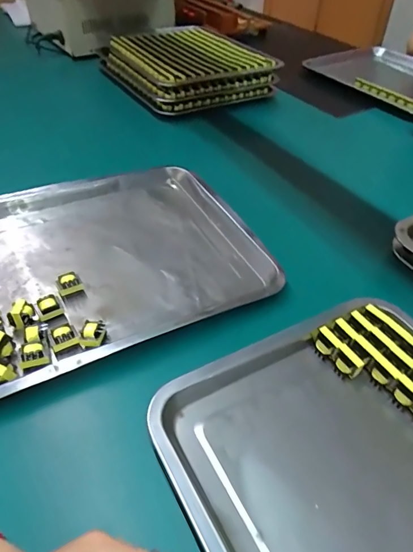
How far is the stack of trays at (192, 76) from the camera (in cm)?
93.0
